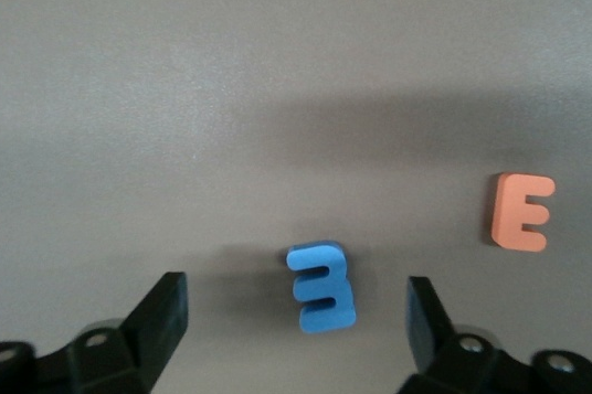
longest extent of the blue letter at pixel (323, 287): 38 millimeters
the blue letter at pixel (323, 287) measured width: 24 millimeters
